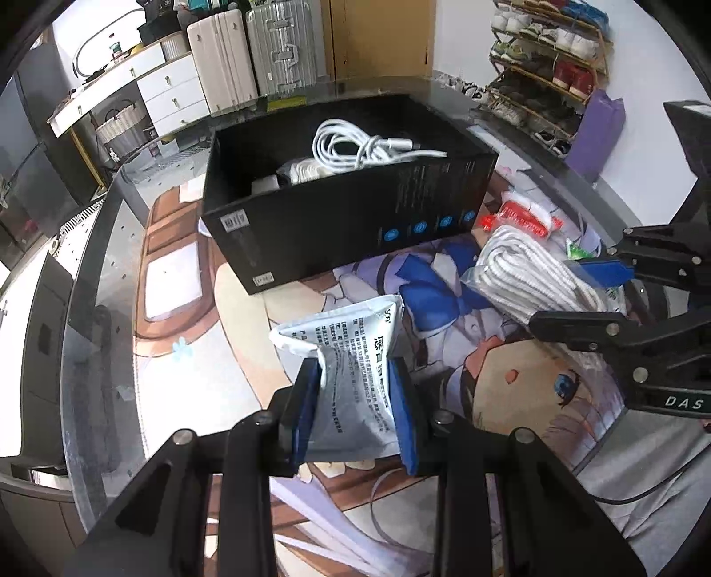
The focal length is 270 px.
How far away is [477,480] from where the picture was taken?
0.165ft

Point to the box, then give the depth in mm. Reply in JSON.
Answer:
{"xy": [346, 231], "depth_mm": 155}

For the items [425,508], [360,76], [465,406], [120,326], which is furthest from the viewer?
[360,76]

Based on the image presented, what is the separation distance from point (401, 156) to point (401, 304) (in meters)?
0.113

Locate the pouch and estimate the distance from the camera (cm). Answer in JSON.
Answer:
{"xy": [350, 355], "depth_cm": 12.6}

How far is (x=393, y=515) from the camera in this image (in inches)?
4.09

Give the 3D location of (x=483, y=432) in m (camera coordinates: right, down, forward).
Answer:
(0.041, 0.043, 0.072)

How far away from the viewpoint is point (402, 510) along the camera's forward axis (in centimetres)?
10.5

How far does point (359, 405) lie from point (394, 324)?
41 millimetres

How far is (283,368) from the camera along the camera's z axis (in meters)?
0.148

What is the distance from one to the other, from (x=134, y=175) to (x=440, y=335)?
188.7 centimetres

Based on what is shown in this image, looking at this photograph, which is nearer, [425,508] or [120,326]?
[425,508]

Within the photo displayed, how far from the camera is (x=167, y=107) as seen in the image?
970 millimetres

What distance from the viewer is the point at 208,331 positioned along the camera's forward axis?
0.525ft

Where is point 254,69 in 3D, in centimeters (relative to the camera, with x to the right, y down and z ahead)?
(-54.1, -123.3, 103.8)

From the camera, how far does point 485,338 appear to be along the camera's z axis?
0.153m

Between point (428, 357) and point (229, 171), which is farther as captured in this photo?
point (229, 171)

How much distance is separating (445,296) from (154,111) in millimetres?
1730

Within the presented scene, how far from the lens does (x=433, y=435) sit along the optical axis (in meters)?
0.073
